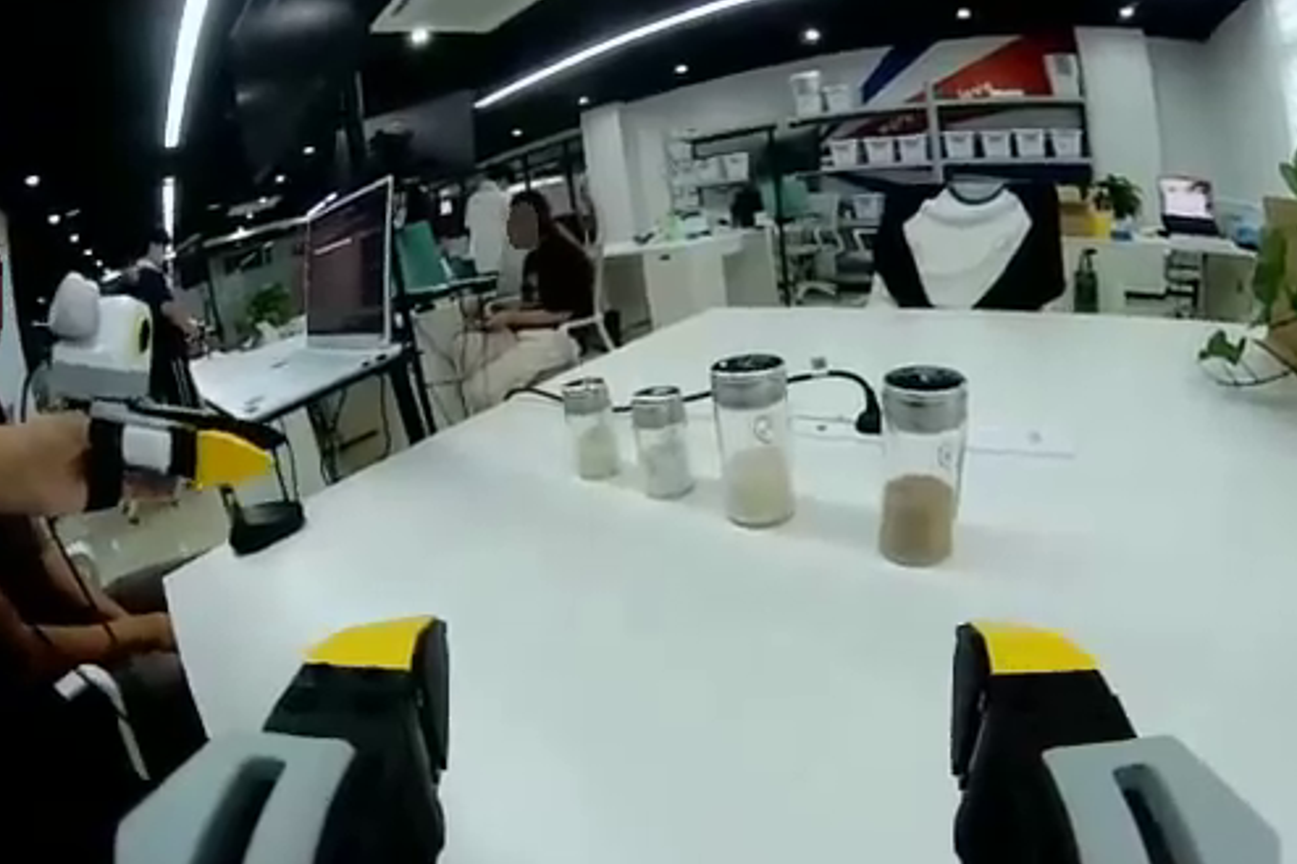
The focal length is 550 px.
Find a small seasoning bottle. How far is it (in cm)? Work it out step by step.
Pixel: (657, 408)
Edges: (655, 386), (669, 498)
Size in the image = √((669 - 655)² + (498 - 386)²) = 113 px
Real size ≈ 9.7 cm
Depth = focal length · real size / size in the image = 550 · 9.7 / 113 = 47.2 cm
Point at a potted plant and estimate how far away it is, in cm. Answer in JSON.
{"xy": [1117, 195], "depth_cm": 221.4}
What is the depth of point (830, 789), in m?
0.191
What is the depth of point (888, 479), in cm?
33.8
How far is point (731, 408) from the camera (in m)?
0.392
